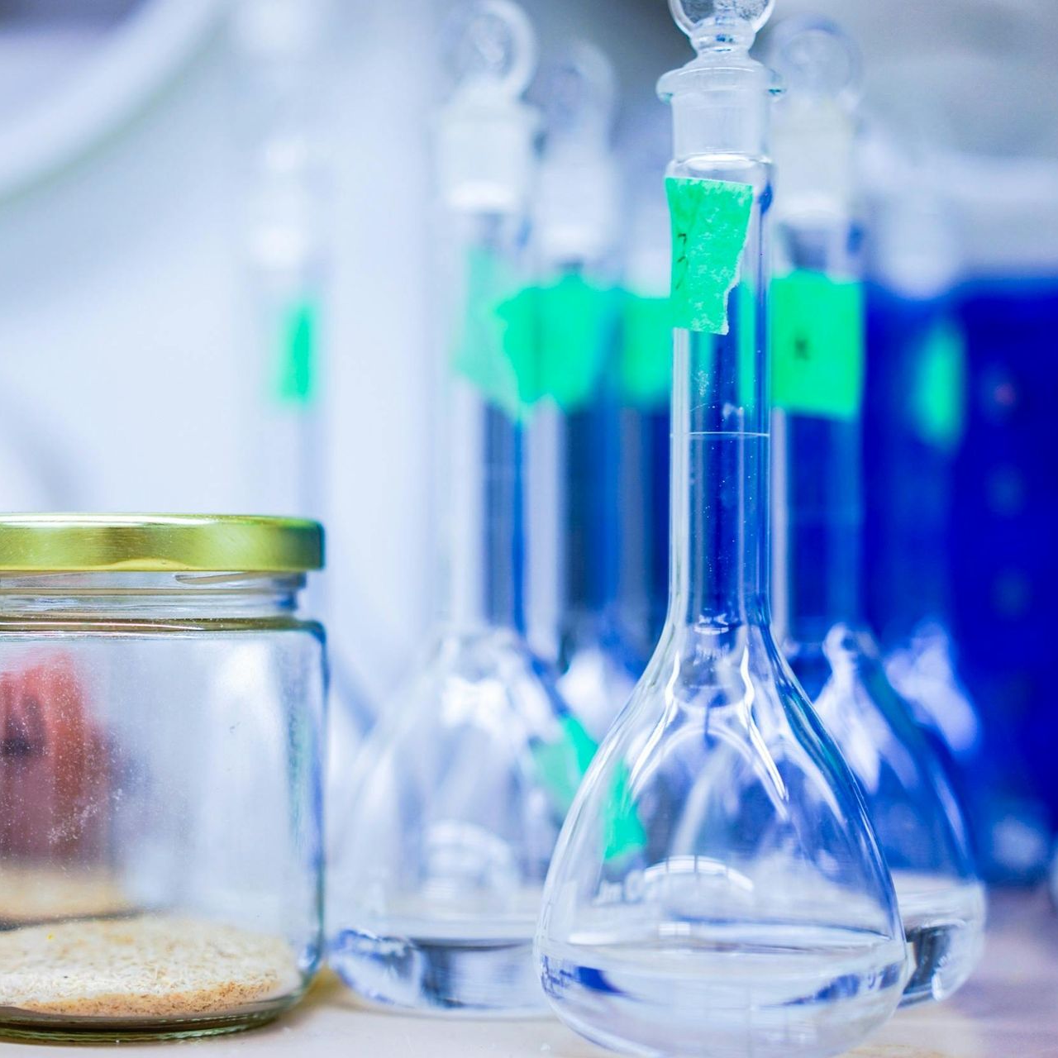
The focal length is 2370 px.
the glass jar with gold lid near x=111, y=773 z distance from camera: 18.1 inches
